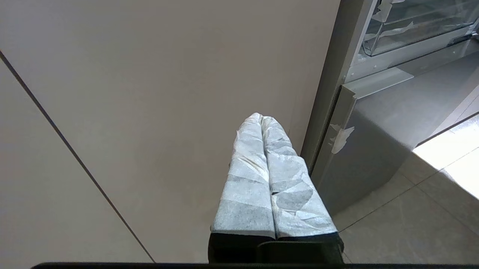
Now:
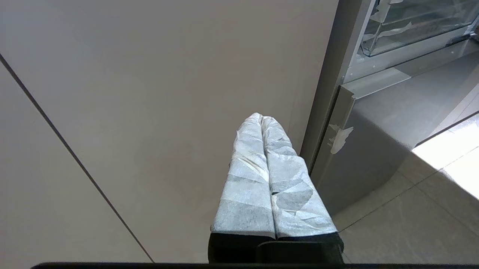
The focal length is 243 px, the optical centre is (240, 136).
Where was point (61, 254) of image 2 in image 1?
[61, 253]
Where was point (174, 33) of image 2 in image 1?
[175, 31]
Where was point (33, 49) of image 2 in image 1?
[34, 48]
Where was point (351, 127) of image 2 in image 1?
[353, 127]
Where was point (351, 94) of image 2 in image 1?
[353, 94]
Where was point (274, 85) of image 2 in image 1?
[275, 84]
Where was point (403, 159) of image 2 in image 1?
[404, 159]
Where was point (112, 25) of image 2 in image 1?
[113, 23]
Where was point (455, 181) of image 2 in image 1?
[456, 182]
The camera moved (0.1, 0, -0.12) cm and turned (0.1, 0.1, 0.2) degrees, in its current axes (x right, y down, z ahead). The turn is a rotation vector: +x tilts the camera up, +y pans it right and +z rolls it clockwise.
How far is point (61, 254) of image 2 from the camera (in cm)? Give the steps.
Same point in image 1: (61, 253)
Lens distortion: small
Corrected for the turn = (61, 253) rotated by (-0.1, -0.1, -0.2) degrees = (61, 254)
Shift in x = 61 − 61 = 0 px, too small to triangulate
Depth by eye ≈ 42.4 cm
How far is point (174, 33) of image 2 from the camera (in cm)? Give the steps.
Same point in image 1: (175, 31)
Lens distortion: small
Corrected for the turn = (175, 31) rotated by (-0.1, -0.1, -0.2) degrees = (174, 32)
Shift in y = 32 − 33 = -1 px, too small to triangulate
Depth by eye ≈ 30.7 cm
